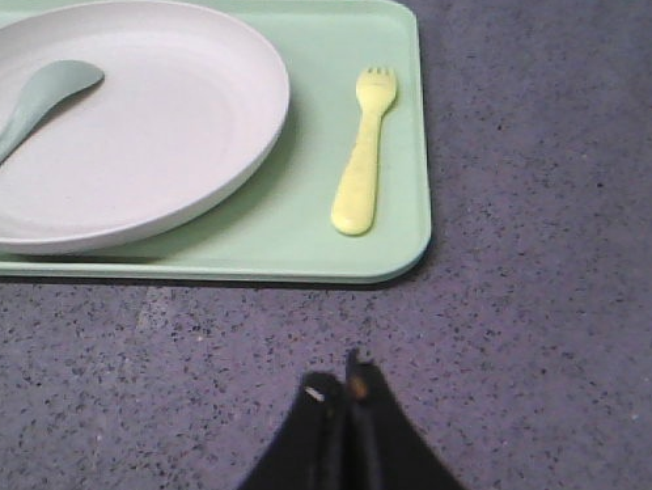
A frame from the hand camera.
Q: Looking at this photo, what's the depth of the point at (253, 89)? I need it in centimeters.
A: 40.9 cm.
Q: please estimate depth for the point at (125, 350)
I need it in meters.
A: 0.293 m.
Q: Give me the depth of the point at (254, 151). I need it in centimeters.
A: 34.2 cm.
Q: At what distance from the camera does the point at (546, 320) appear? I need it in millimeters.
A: 297 mm.
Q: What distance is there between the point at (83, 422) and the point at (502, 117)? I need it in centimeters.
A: 29.1 cm.
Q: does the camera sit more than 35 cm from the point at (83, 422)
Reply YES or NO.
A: NO.
